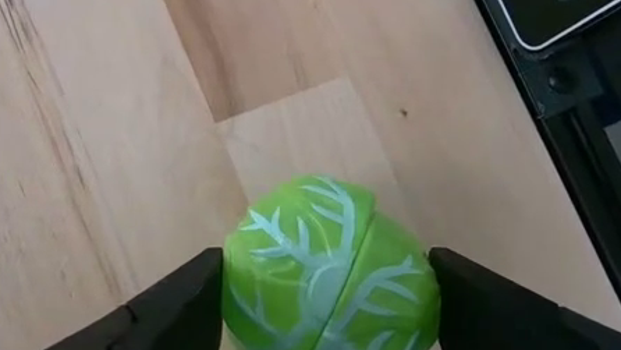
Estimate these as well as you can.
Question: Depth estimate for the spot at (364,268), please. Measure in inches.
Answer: 3.5

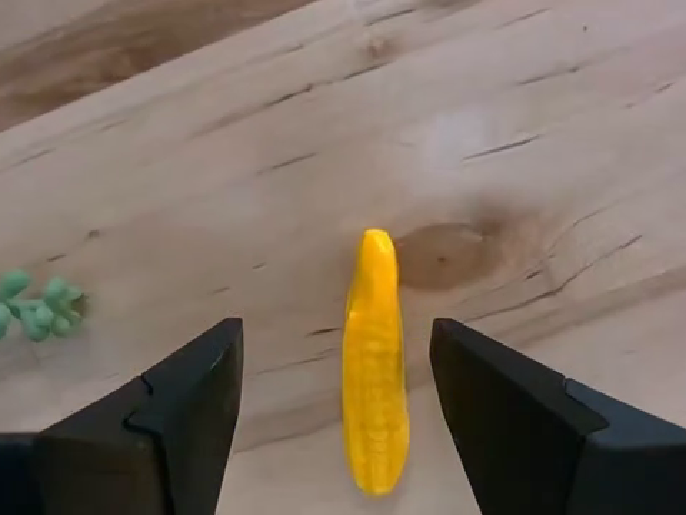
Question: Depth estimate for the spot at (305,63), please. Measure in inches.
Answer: 4.2

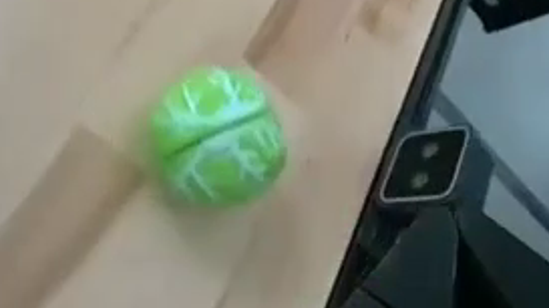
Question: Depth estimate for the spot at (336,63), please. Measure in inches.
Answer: 13.2

